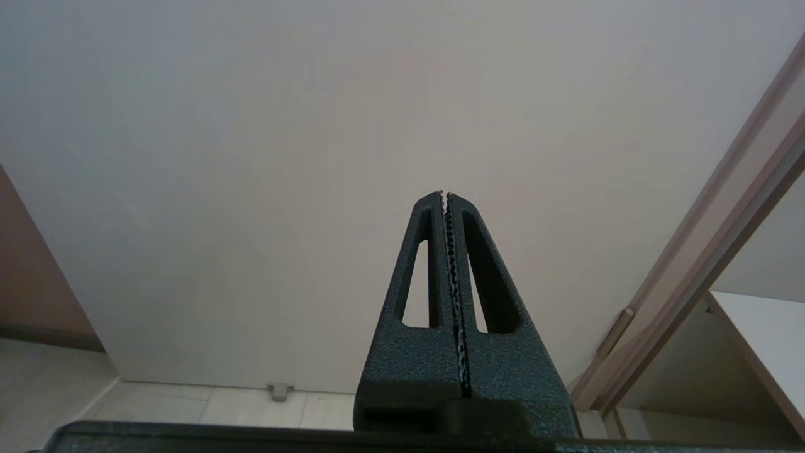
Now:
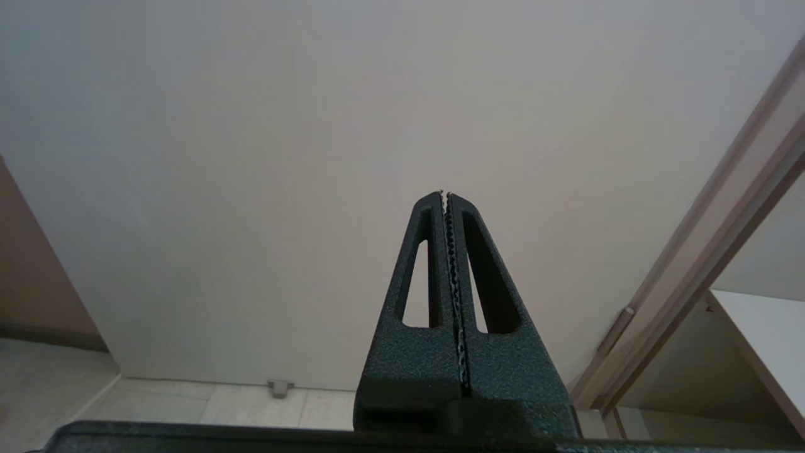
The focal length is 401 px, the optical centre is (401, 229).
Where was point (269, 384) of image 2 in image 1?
[269, 387]
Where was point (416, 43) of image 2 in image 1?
[414, 44]
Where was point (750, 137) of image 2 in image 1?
[750, 138]
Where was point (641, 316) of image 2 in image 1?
[640, 317]
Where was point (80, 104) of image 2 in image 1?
[78, 106]
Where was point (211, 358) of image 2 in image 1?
[210, 359]
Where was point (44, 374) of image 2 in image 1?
[43, 376]
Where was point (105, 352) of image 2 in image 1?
[104, 353]
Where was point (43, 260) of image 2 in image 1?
[42, 261]
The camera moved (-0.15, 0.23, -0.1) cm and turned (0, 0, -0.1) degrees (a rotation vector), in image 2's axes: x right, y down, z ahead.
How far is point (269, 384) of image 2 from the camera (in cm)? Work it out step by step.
Same point in image 1: (269, 387)
Lens distortion: small
Corrected for the turn = (269, 387) rotated by (0, 0, 0.1) degrees = (269, 387)
Parallax in y = 387 - 384 = 3 px, too small to triangulate
Depth by eye ≈ 78.3 cm
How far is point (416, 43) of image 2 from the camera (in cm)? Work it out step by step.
Same point in image 1: (414, 44)
Lens distortion: small
Corrected for the turn = (414, 44) rotated by (0, 0, 0.1) degrees = (414, 44)
Parallax in x = 414 - 416 = -2 px, too small to triangulate
Depth by eye ≈ 42.0 cm
